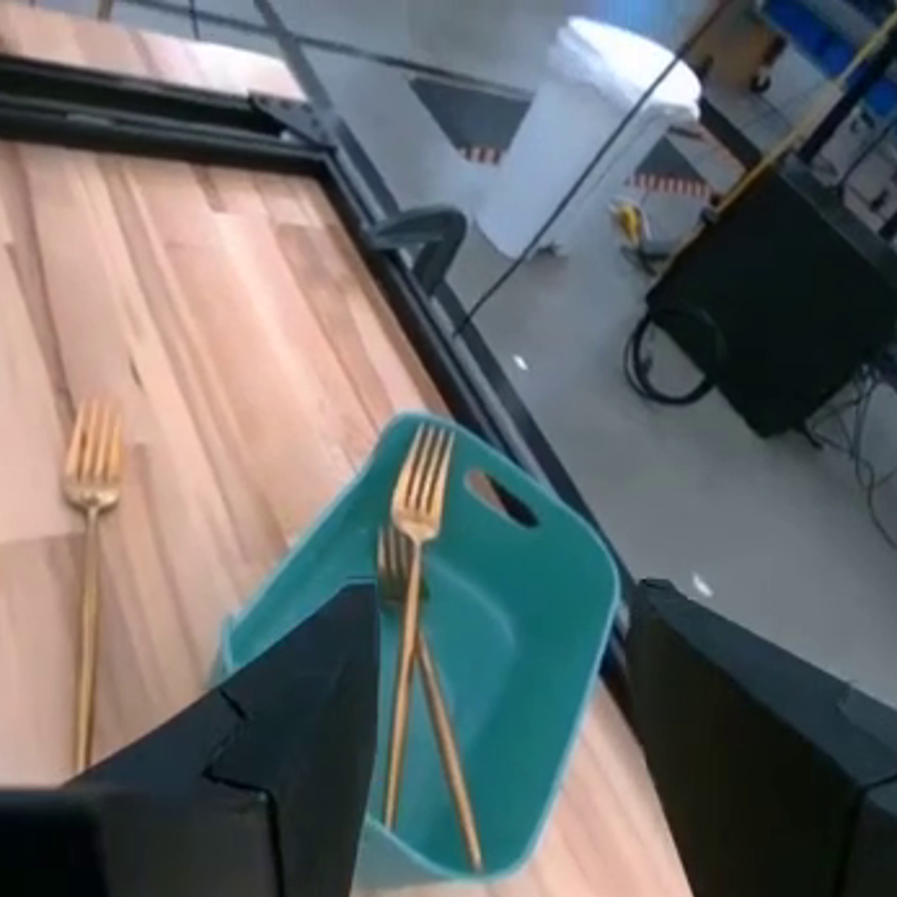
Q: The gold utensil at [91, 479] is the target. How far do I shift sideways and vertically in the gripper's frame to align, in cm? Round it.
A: It's 18 centimetres to the left and 9 centimetres down in the gripper's frame.
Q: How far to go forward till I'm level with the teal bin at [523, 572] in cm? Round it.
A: About 32 centimetres, forward only.
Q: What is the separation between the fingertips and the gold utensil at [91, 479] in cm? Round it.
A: The gap is 36 centimetres.
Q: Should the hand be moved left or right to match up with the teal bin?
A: Right, judging by the image.
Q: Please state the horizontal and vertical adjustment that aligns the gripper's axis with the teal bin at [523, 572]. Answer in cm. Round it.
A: In the tool frame, pointing the fingers straight at the teal bin at [523, 572] calls for a shift of 4 centimetres to the right and 16 centimetres down.
